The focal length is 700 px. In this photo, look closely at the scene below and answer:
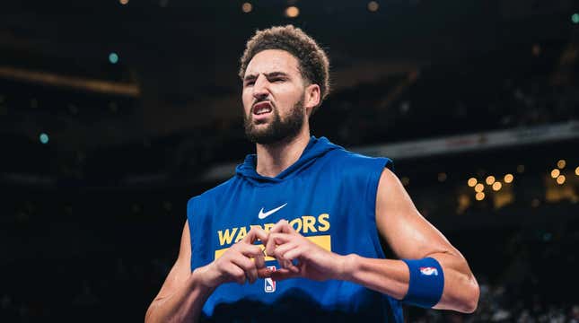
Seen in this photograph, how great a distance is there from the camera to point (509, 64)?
52.2ft

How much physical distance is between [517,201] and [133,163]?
29.3 ft

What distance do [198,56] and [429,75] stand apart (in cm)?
627

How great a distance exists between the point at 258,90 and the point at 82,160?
615 inches

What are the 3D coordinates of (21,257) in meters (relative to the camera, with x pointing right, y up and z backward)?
(-6.50, -2.32, -16.97)

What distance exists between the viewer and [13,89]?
17891mm

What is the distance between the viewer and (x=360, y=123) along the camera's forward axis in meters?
15.3

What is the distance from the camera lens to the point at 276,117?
86.4 inches

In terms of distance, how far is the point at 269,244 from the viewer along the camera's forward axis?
1768 millimetres

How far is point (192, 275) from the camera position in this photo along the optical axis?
6.51 ft

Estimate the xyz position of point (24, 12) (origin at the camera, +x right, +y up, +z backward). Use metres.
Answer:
(-6.46, 3.65, -17.05)

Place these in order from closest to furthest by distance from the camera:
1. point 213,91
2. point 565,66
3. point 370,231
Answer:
point 370,231 → point 565,66 → point 213,91

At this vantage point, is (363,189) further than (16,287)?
No

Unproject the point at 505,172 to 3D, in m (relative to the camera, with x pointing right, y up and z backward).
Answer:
(4.57, -0.24, -14.76)

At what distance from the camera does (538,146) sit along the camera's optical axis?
45.1 ft

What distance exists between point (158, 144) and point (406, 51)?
22.4ft

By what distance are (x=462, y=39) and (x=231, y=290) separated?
54.9 ft

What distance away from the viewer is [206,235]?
230 cm

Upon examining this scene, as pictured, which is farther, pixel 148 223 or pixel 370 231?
pixel 148 223

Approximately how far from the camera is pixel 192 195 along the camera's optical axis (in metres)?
17.0

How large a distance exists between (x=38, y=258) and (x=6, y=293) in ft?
5.43

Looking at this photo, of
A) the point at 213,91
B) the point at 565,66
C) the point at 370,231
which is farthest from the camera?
the point at 213,91
